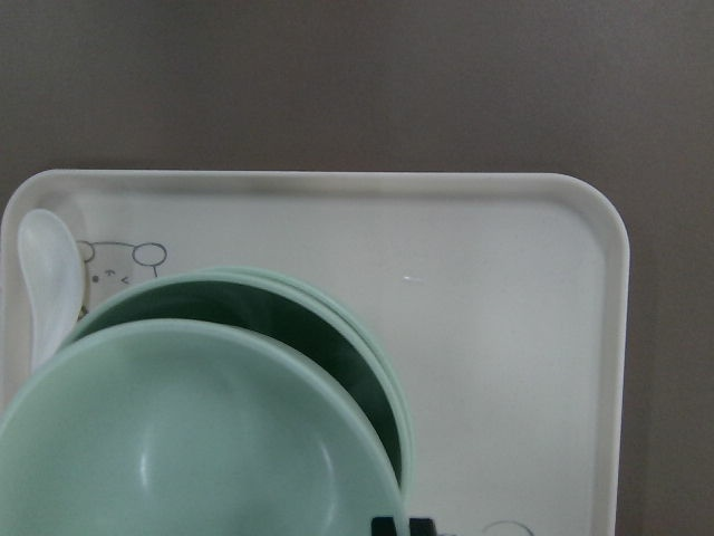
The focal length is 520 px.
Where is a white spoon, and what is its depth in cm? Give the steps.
Position in the image: (50, 261)
Edges: (45, 210), (60, 342)
Size in pixels = sqrt((60 - 45)^2 + (342 - 210)^2) = 133 px
Real size: about 6.7 cm
Distance from the camera = focal length * real size / size in pixels = 520 * 6.7 / 133 = 26.2 cm
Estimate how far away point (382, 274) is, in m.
0.244
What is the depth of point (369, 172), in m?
0.246
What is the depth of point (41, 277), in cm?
26.3
